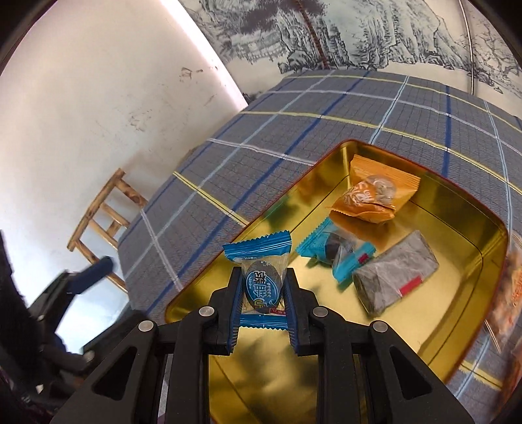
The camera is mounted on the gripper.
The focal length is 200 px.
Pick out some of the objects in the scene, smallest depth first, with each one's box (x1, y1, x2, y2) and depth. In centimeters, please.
- gray snack packet: [353, 230, 439, 317], 11.2 cm
- clear plastic snack packet: [223, 231, 292, 315], 11.7 cm
- orange snack packet: [331, 155, 420, 223], 14.0 cm
- clear plastic snack packet: [296, 217, 376, 283], 14.4 cm

